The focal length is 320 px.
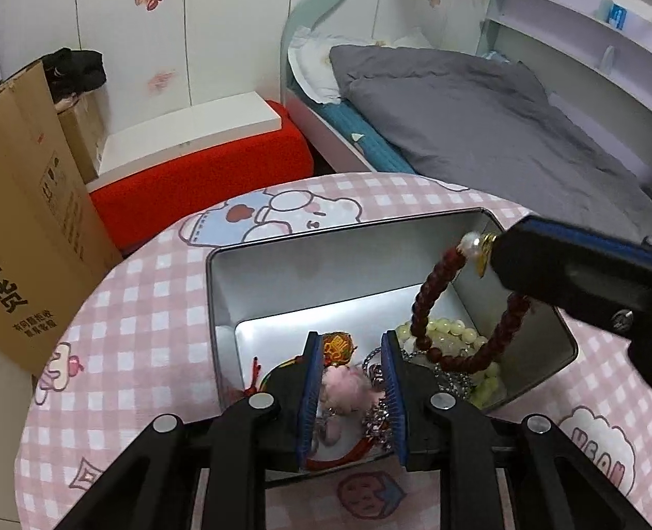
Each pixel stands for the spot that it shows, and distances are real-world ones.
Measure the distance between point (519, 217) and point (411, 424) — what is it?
25.7cm

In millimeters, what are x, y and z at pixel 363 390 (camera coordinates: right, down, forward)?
(18, 62, 149)

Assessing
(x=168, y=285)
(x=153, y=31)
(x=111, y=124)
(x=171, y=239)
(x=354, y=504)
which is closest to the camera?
(x=354, y=504)

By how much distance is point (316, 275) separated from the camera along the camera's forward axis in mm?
159

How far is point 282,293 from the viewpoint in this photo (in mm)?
164

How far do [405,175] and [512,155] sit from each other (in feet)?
2.109

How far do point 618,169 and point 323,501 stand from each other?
129.1cm

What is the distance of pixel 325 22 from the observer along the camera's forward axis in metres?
1.006

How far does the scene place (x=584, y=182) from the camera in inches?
26.17

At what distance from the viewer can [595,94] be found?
35.45 inches

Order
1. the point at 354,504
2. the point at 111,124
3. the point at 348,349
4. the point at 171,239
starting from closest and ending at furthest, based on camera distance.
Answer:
the point at 354,504 < the point at 348,349 < the point at 171,239 < the point at 111,124

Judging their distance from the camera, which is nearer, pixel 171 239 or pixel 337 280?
pixel 337 280

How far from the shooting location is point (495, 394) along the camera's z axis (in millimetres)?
152

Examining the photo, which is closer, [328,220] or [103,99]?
[328,220]

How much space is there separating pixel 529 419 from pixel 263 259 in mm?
117

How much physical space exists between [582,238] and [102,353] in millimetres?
236

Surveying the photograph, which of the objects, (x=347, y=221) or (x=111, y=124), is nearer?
(x=347, y=221)

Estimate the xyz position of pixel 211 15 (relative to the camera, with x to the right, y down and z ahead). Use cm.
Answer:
(-43.0, -87.2, 81.6)

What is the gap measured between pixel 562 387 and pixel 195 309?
0.788ft

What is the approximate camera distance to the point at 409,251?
0.165m

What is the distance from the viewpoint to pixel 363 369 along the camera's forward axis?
0.528ft

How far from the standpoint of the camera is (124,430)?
0.132 metres

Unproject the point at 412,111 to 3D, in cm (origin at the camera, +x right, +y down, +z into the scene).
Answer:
(23.9, -43.7, 80.8)
